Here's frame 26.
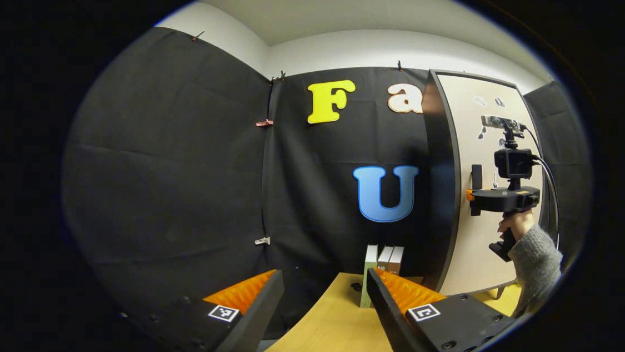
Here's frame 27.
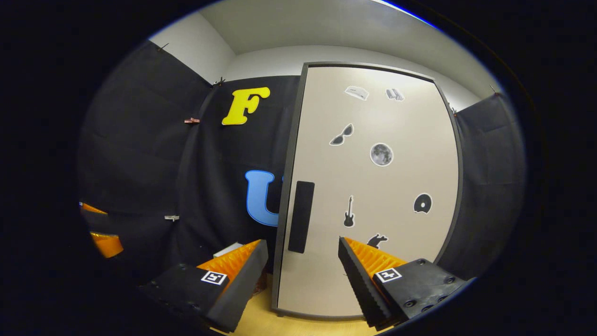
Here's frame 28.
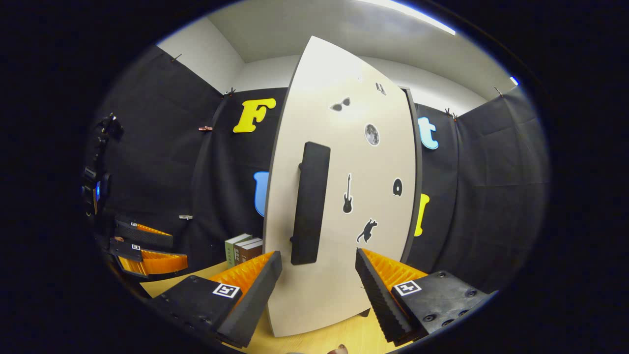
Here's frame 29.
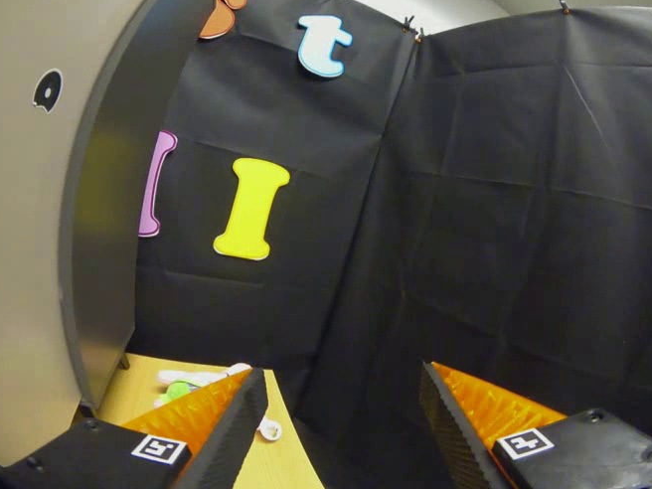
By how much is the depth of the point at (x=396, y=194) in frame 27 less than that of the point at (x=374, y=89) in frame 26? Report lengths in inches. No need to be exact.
27 inches.

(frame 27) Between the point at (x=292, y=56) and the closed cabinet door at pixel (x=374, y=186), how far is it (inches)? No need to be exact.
57 inches.

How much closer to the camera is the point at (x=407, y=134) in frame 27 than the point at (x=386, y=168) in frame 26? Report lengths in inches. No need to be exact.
25 inches.

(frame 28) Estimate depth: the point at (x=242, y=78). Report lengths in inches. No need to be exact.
43 inches.

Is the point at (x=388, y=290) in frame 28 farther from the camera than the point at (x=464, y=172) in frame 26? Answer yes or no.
No.

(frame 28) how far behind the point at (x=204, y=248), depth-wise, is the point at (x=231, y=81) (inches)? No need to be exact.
8 inches.

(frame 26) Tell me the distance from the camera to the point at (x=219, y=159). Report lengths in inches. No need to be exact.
29 inches.

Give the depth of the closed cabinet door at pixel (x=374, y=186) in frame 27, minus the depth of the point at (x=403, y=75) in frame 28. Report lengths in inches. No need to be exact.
-32 inches.

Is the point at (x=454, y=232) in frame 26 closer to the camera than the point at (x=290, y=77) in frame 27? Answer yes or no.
Yes.

